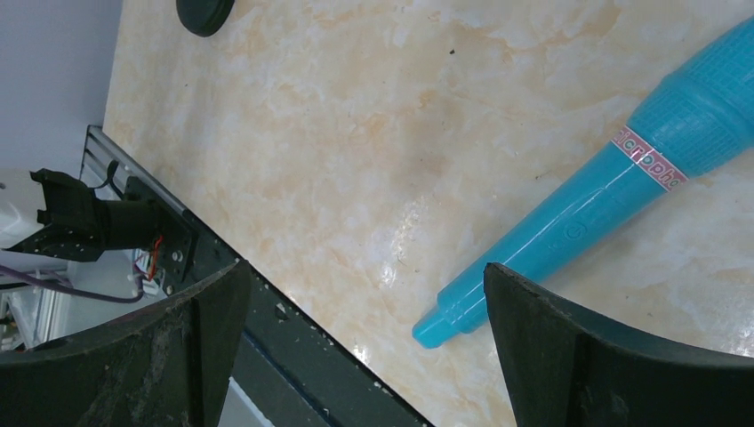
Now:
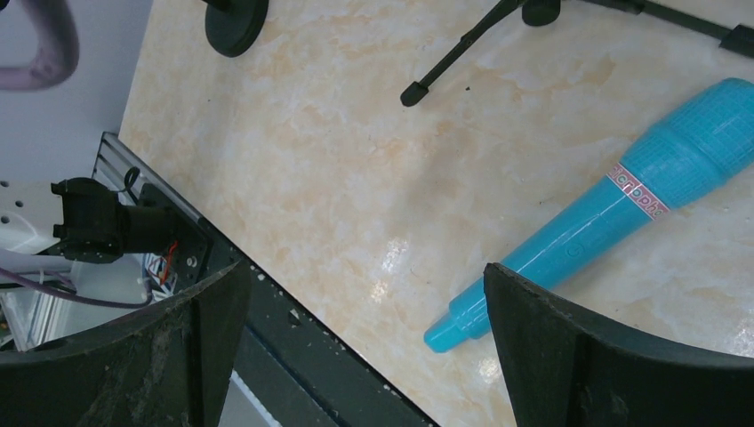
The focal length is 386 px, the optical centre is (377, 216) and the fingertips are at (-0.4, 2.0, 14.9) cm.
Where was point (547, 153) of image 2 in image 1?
[543, 120]
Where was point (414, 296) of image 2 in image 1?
[403, 286]
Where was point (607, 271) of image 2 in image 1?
[615, 253]
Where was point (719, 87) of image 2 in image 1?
[749, 24]
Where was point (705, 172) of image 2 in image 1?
[733, 129]
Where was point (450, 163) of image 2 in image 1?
[435, 137]
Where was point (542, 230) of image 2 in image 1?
[539, 209]
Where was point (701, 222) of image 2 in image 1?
[726, 192]
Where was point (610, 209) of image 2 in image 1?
[616, 181]
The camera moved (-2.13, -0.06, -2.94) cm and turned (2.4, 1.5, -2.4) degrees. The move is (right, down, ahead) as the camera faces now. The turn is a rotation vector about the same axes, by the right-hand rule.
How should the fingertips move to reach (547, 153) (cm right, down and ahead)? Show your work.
In image 1: (543, 120)
Lens distortion: small
Without the rotation = (543, 120) rotated by (-2.4, -1.5, 2.4) degrees = (533, 145)
Disparity in x = 533 - 547 = -14 px
Pixels from centre = 533 - 377 = 156 px
Depth = (focal length × move right - pixels from centre × move ahead) / disparity = (386 × (-2.13) - 156 × (-2.94)) / (-14) = (-822.18 - (-458.64)) / (-14) = -363.54 / (-14) = 26.0 cm
Right of the camera = (x - centre x) × depth / focal length = (547 - 377) × 26.0 / 386 = 11.5 cm
Down from the camera = (y - centre y) × depth / focal length = (153 - 216) × 26.0 / 386 = -4.2 cm
From the fingertips = (right, down, depth) - fingertips = (11.5, -4.2, 26.0) - (-0.4, 2.0, 14.9) = (11.9, -6.2, 11.1) cm
Would the fingertips close on that exact spot? no
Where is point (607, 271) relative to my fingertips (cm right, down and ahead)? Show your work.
In image 1: (615, 253)
Lens distortion: small
Without the rotation = (615, 253) rotated by (-2.4, -1.5, 2.4) degrees = (600, 278)
Disparity in x = 600 - 607 = -7 px, too small to triangulate
Estimated depth ≈ 23.8 cm
Right of the camera ≈ 14.4 cm
Down from the camera ≈ 3.5 cm
From the fingertips = (right, down, depth) - fingertips = (14.4, 3.5, 23.8) - (-0.4, 2.0, 14.9) = (14.8, 1.5, 8.9) cm
Would the fingertips close on that exact spot? no
